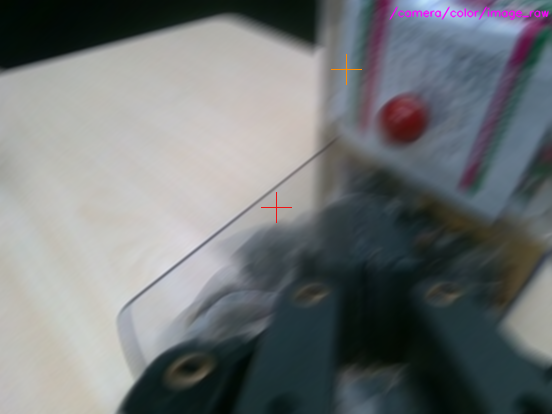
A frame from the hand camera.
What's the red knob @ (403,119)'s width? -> Looks like 1.7 cm.
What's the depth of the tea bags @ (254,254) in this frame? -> The depth is 18.7 cm.
